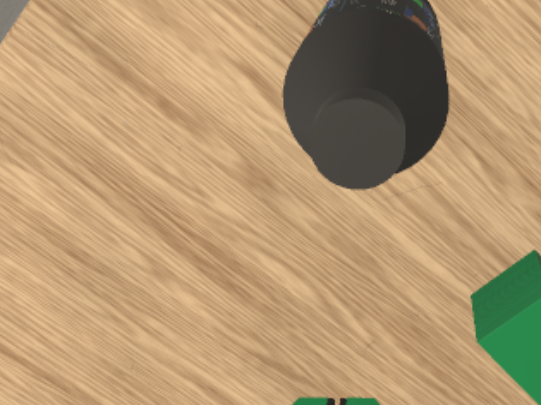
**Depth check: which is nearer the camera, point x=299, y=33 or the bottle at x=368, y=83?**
The bottle at x=368, y=83.

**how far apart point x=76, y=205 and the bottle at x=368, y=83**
24.5 centimetres.

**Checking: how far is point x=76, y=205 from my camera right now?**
44.5 centimetres.

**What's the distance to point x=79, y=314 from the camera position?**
47.6 centimetres.

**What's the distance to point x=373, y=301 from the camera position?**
43.9 centimetres.

